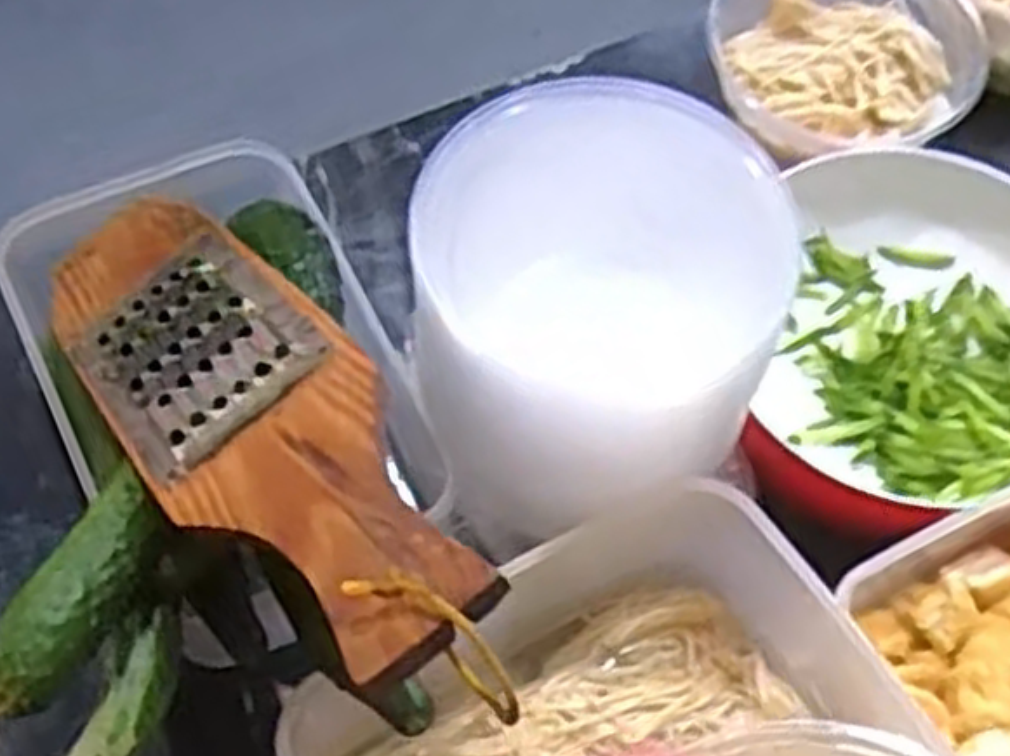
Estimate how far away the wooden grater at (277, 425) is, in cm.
45.1
